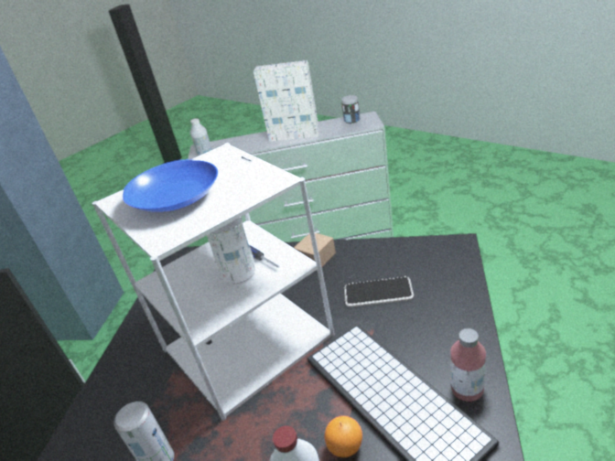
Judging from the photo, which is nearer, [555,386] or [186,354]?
[186,354]

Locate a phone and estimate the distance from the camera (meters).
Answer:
(378, 292), 1.111 meters

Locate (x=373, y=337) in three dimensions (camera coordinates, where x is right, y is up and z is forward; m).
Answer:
(0.133, -0.216, 0.996)

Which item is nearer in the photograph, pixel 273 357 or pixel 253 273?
pixel 253 273

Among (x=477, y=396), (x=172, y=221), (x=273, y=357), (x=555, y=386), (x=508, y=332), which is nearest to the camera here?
(x=172, y=221)

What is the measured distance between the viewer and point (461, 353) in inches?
31.87

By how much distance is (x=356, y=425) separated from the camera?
80.6 cm

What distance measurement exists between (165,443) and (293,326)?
337 mm

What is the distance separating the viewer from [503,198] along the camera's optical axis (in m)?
2.60

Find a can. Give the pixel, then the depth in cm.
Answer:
(232,252), 88.4 cm

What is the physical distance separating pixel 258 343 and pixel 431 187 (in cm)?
198.7

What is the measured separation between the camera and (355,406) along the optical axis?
2.871 feet

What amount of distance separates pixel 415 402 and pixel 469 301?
28.8 cm

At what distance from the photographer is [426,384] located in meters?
0.88

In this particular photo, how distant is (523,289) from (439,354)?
4.141ft

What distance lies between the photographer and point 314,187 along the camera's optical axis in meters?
2.10

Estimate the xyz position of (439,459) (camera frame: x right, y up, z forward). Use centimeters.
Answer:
(20.5, -35.6, 76.5)

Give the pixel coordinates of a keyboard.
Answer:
(399, 402)

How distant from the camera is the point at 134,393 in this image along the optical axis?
1.01 metres

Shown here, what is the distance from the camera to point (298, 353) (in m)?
1.00
